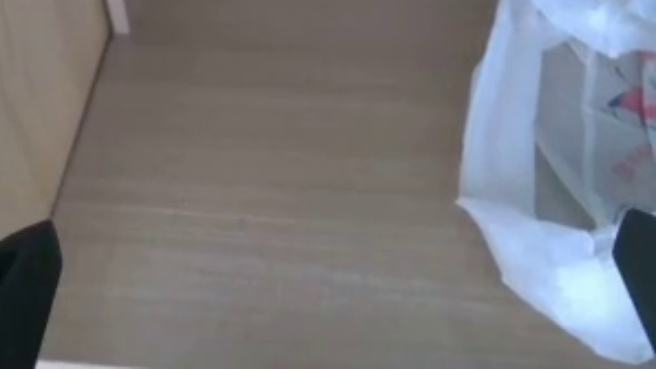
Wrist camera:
* **estimated depth of the spot at pixel 405,348 (inches):** 18.9
* **camera-to-spot at pixel 184,336 distance (inches):** 18.6
* **the spot at pixel 96,157 to the spot at pixel 405,348 dist (inches):** 11.0
* **the spot at pixel 135,211 z-depth (inches):** 21.1
* **farther from viewpoint the spot at pixel 96,157 vs the spot at pixel 639,250:** spot at pixel 96,157
